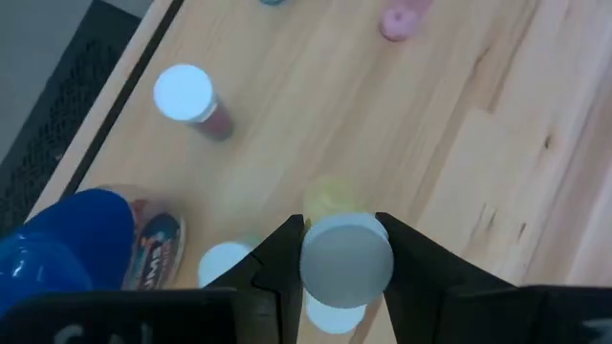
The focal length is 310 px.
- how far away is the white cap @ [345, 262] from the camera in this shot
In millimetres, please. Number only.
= 81
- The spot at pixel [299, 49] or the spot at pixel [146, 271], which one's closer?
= spot at pixel [146, 271]
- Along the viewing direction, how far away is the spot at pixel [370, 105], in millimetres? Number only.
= 206
